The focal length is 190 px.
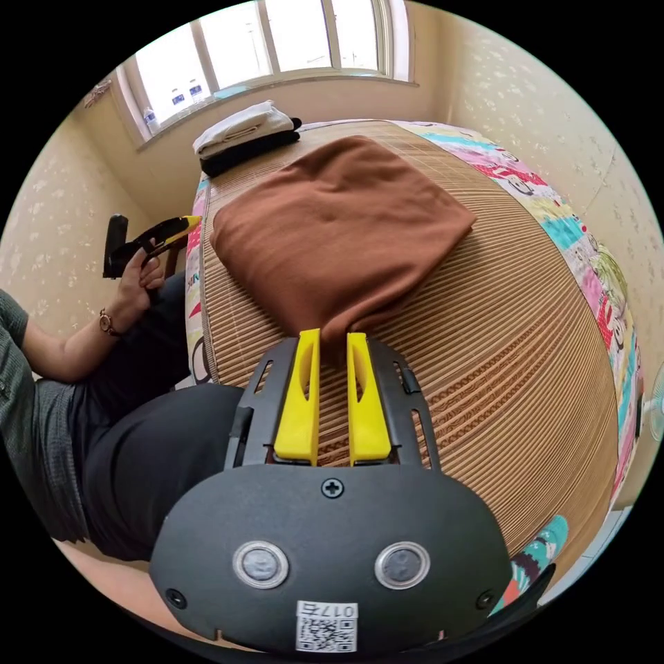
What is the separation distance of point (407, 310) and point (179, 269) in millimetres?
1705

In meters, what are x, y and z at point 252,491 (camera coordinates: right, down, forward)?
(-0.021, 0.043, 0.042)

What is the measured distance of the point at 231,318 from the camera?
0.824 feet

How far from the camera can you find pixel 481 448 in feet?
0.55

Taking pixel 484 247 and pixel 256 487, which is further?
pixel 484 247

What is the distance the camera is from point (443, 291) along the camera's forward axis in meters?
0.24

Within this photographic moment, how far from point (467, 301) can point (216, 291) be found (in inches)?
15.04

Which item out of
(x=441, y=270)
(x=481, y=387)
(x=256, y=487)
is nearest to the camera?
(x=256, y=487)

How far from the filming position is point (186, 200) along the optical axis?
973 mm

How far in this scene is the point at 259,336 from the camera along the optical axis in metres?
0.24

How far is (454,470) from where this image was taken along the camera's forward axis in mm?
164

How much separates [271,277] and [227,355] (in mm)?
117

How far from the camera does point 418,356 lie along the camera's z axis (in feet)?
0.73

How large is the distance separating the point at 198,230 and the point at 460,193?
0.62m

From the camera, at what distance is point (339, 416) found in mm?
211

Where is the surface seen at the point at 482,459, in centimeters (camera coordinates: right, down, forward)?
(18.7, 14.7, 16.1)

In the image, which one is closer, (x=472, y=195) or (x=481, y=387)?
(x=481, y=387)

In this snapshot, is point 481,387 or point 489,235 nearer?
point 481,387

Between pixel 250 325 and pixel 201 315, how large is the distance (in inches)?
3.66

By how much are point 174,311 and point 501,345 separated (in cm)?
61.7

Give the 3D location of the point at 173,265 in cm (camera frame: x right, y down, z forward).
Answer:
(-126.2, -59.1, 120.5)

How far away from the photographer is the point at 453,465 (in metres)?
0.17

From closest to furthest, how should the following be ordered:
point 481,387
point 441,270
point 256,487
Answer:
point 256,487
point 481,387
point 441,270
